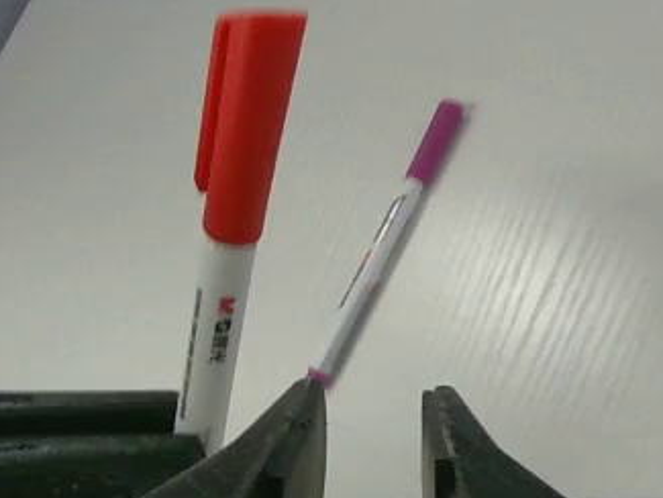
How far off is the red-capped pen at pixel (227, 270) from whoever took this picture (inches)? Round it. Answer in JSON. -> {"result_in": 6}
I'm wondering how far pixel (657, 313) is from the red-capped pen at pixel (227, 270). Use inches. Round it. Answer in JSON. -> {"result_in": 8}
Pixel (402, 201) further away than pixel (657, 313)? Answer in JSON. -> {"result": true}
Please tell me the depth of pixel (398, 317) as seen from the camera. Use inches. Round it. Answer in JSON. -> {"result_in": 14}
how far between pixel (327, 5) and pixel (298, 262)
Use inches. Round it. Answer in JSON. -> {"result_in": 6}
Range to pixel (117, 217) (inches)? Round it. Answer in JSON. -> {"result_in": 20}
